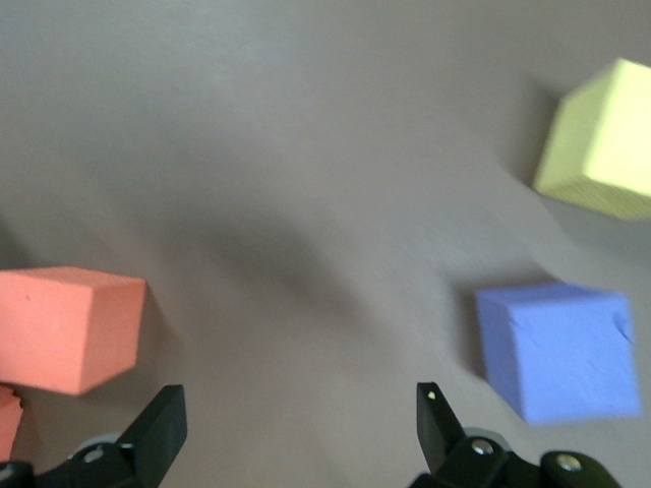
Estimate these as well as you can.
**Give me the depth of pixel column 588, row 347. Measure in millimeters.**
201 mm

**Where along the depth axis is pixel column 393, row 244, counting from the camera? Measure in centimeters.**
26.6 cm

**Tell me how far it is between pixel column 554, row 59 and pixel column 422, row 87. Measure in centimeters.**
8.9 cm

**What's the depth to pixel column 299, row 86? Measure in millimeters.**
271 mm

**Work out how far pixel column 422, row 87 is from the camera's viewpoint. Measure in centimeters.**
26.6 cm

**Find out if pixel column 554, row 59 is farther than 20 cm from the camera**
yes

